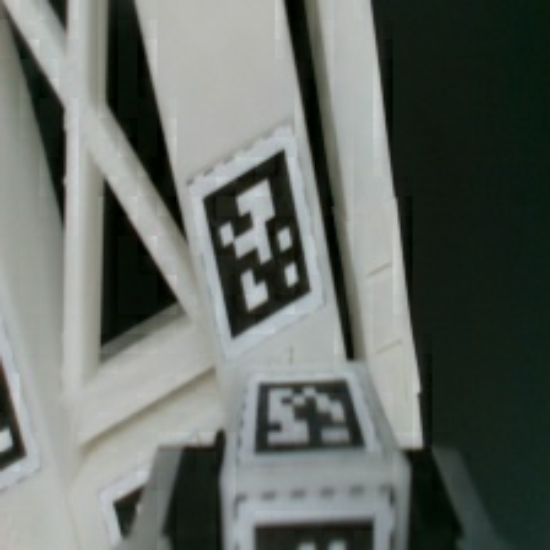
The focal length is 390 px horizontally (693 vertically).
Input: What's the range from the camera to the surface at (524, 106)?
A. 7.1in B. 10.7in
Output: A.
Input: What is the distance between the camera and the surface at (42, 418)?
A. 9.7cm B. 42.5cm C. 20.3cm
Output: A.
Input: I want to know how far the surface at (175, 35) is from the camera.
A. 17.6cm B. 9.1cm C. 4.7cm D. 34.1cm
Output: B.
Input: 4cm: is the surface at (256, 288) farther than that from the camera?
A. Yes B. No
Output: A.
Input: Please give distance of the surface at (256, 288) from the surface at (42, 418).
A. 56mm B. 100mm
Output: A.
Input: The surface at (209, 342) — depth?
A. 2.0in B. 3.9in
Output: B.
